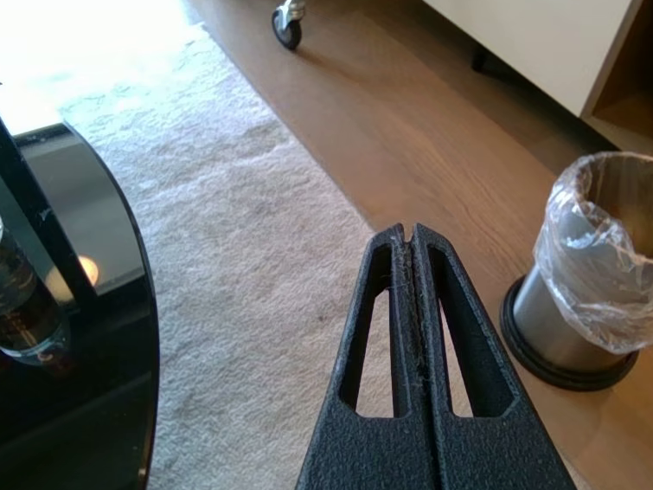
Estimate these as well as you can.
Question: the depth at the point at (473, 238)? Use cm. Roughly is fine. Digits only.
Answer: 107

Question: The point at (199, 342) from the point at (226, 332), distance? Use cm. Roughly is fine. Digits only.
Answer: 4

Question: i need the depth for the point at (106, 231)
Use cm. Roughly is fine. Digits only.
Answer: 47

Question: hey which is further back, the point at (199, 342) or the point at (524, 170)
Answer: point at (524, 170)

